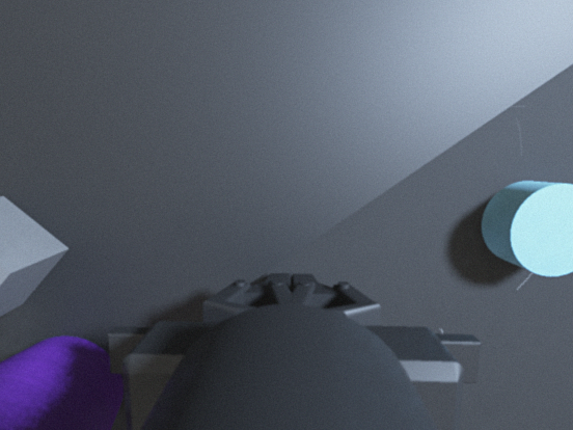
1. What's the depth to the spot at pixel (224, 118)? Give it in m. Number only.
0.150
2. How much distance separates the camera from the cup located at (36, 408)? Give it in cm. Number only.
11.4
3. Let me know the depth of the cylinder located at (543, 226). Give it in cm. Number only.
14.2
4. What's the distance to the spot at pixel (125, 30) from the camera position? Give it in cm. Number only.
14.3
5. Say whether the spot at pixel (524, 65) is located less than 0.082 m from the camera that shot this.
no
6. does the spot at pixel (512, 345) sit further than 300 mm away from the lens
no
